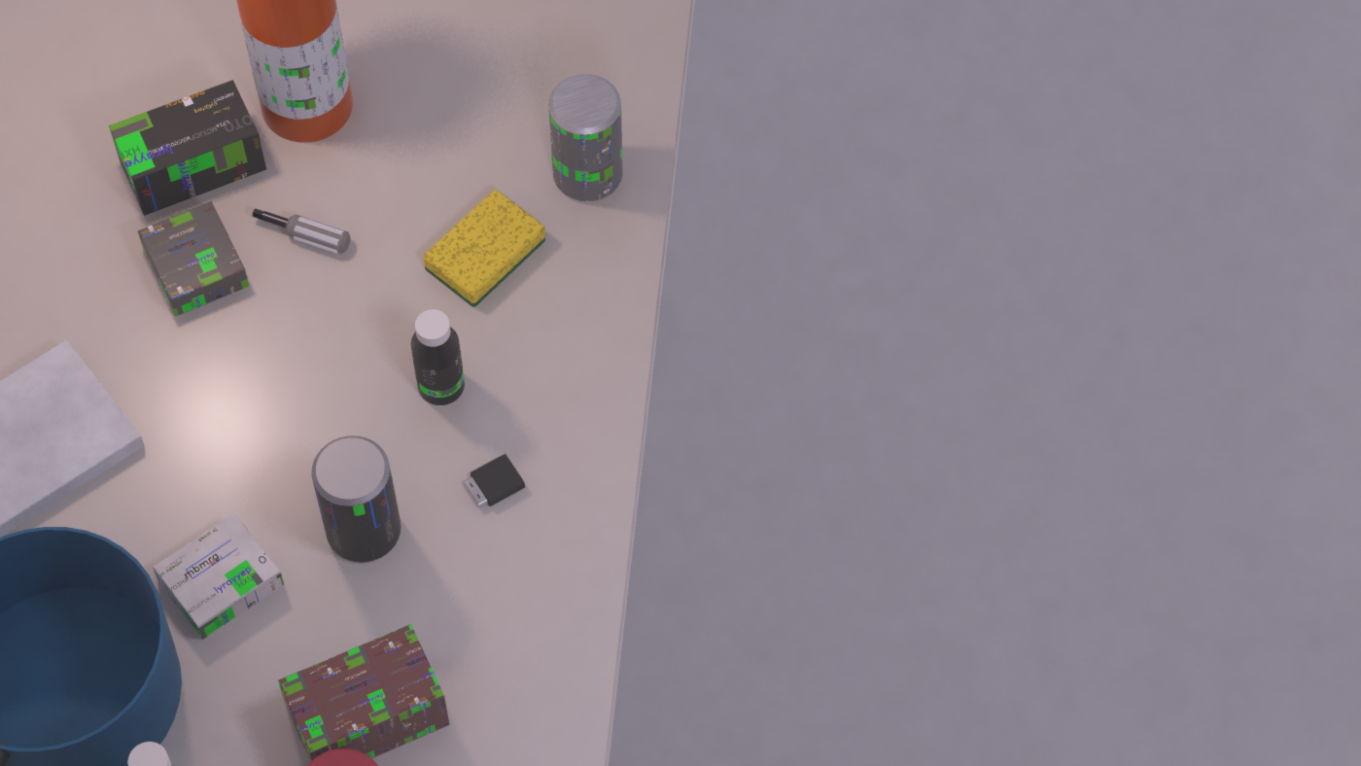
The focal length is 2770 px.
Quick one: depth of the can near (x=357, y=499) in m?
~2.32 m
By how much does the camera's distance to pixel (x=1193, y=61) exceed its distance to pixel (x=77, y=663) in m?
~1.39 m
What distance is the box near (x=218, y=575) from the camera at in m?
~2.39 m
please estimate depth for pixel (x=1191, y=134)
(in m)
~3.71 m
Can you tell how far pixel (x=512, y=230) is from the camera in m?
~2.56 m
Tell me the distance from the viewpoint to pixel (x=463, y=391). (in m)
~2.51 m
